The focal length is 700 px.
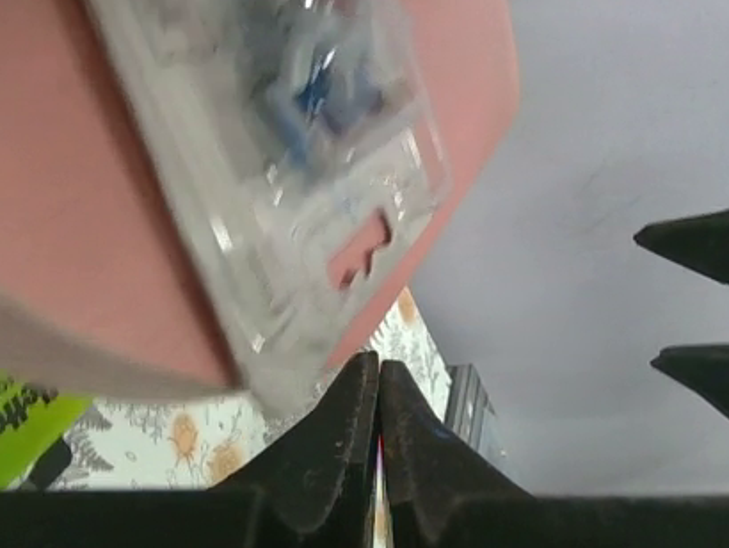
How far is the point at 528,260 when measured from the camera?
0.711 m

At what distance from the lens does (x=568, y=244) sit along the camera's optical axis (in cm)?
68.9

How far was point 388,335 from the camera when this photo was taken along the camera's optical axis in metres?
0.627

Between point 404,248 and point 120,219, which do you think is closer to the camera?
point 120,219

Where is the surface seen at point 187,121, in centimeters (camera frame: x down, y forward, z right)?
(-1.9, 8.8, -2.2)

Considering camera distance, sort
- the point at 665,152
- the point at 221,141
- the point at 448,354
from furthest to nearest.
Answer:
the point at 448,354, the point at 665,152, the point at 221,141

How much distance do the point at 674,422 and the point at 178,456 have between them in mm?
642

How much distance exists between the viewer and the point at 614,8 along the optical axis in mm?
558

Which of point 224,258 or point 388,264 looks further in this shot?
point 388,264

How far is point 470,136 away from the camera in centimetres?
24.1

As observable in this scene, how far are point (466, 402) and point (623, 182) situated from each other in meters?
0.300

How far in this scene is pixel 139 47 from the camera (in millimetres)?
82

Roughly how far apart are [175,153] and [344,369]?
60 millimetres

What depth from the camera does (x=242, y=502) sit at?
3.3 centimetres

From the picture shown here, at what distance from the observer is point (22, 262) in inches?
2.65

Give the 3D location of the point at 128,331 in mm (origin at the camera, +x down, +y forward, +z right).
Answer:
(6, 78, -26)

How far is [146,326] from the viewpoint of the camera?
81 mm

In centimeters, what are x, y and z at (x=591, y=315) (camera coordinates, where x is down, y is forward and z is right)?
(4.5, 73.5, 24.2)

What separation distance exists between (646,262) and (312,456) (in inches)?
25.91

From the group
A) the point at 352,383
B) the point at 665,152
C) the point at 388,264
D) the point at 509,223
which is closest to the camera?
the point at 352,383

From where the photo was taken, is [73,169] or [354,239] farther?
[354,239]

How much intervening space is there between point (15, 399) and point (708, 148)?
0.588 metres
